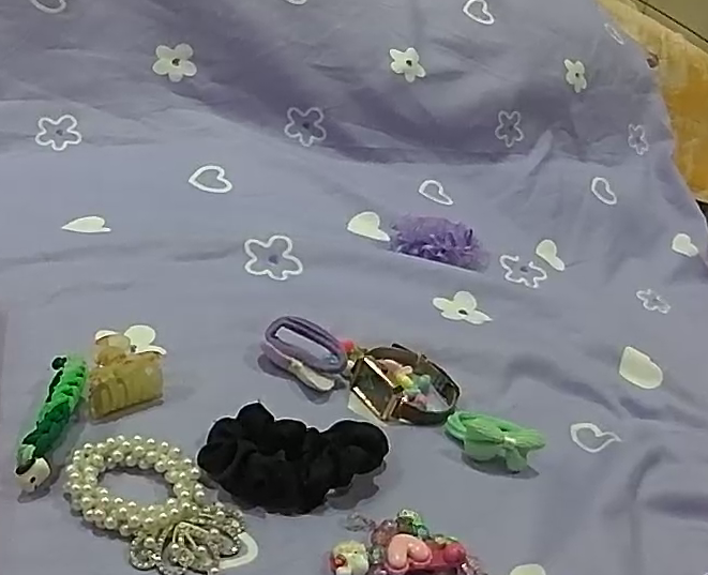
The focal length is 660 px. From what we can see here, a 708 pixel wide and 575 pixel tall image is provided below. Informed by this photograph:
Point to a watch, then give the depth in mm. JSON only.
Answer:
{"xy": [403, 381], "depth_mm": 395}

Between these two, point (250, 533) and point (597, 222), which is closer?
point (250, 533)

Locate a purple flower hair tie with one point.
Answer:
(436,240)

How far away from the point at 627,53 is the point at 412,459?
30.66 inches

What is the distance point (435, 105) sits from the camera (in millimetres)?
718

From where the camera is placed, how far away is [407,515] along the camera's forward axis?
0.294m

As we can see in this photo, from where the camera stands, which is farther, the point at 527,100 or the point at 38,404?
the point at 527,100

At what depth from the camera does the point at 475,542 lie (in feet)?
0.945

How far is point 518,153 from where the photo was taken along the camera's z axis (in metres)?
0.767

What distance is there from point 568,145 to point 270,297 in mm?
520

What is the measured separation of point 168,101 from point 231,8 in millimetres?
121

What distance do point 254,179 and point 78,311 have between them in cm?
25.8

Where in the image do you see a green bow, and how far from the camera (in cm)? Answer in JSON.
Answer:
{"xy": [495, 437], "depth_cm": 33.5}

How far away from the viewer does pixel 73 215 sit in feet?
1.603

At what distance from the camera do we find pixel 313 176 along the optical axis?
0.631 metres

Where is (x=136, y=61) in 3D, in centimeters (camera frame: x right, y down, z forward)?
(-19.8, -23.5, 61.9)

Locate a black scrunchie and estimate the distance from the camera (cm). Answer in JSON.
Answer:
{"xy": [291, 452], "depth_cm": 30.7}

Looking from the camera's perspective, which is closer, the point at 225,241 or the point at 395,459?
the point at 395,459

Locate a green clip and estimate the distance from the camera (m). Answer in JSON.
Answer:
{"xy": [54, 414], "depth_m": 0.272}

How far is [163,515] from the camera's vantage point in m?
0.249

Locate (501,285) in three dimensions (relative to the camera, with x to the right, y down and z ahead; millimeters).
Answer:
(118, -6, 521)

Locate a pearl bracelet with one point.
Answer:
(129,485)

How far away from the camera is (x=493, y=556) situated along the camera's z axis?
28.2 centimetres
